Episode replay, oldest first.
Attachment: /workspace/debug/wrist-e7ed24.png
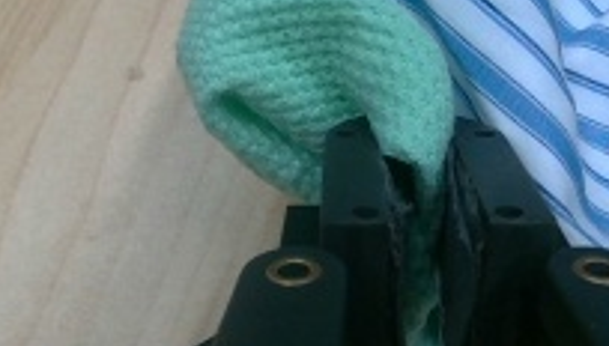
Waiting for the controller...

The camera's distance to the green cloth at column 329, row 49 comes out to 10 cm.
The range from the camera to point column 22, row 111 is 16 cm.
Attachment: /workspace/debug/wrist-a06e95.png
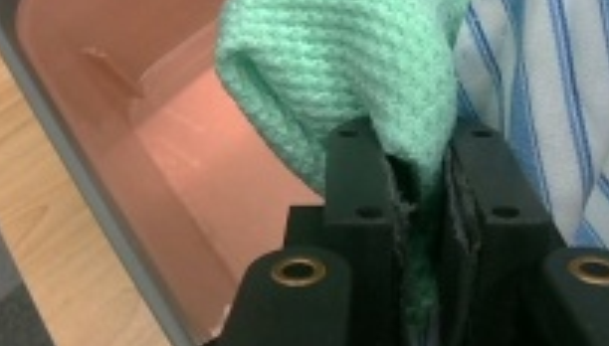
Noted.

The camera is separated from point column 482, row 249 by 8 cm.
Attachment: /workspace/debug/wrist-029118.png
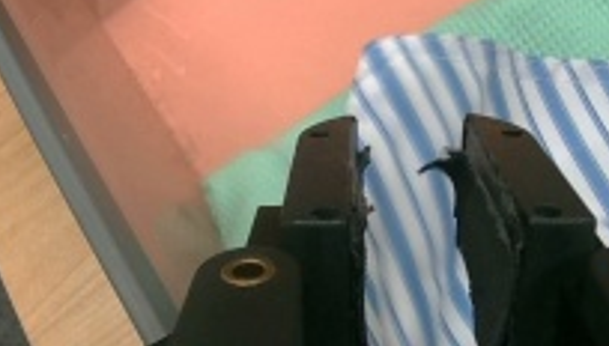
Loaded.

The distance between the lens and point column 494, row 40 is 18 cm.
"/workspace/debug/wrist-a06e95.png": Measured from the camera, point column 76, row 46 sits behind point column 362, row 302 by 20 cm.
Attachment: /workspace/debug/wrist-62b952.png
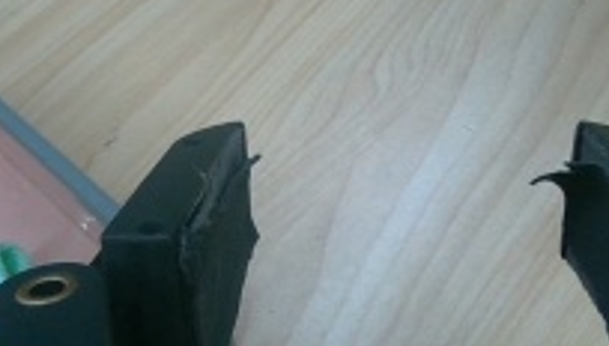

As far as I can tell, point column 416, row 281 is 22 cm from the camera.
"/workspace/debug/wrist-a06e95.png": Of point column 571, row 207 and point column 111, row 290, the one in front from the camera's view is point column 571, row 207.
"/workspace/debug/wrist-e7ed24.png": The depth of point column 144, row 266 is 14 cm.
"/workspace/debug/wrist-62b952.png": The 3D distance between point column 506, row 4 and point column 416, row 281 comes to 13 cm.
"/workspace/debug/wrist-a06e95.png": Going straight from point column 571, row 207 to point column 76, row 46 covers 23 cm.
